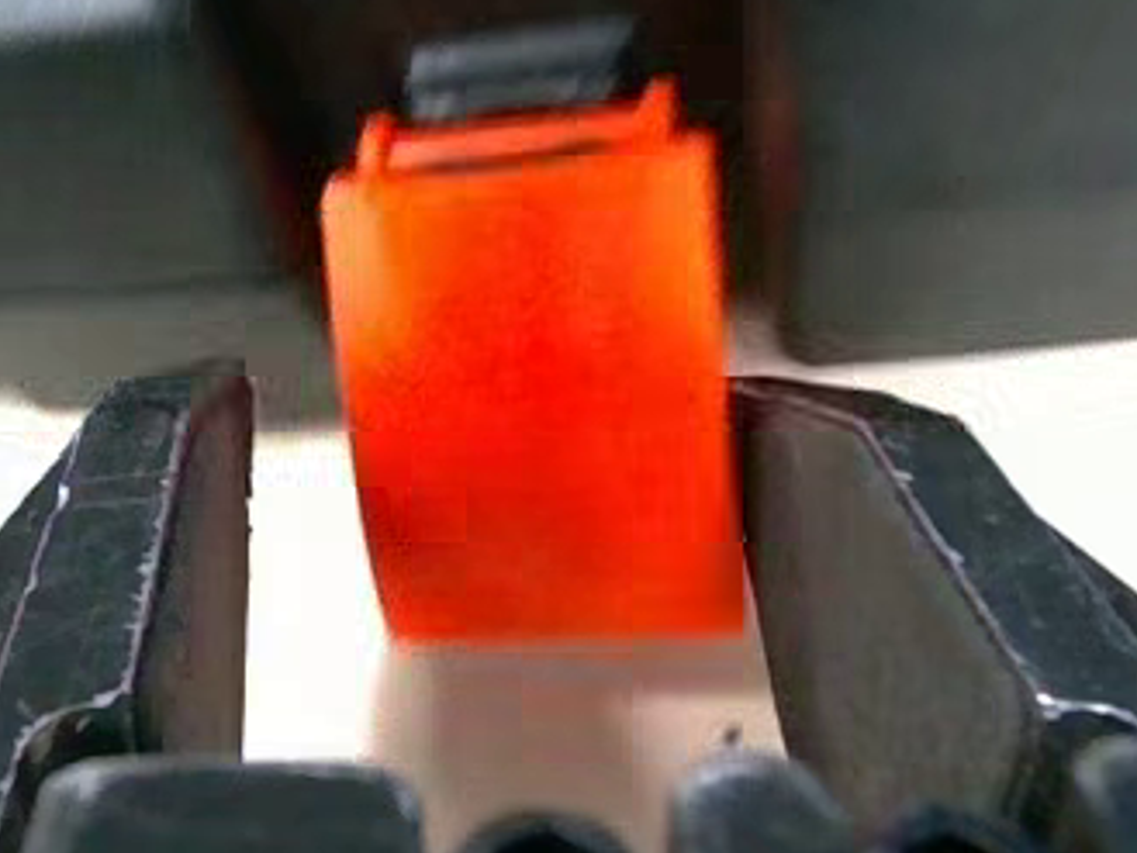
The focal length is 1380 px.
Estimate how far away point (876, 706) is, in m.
0.083
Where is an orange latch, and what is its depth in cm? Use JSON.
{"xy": [523, 264], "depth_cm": 9.5}
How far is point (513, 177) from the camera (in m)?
0.092
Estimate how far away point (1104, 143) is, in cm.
8.5
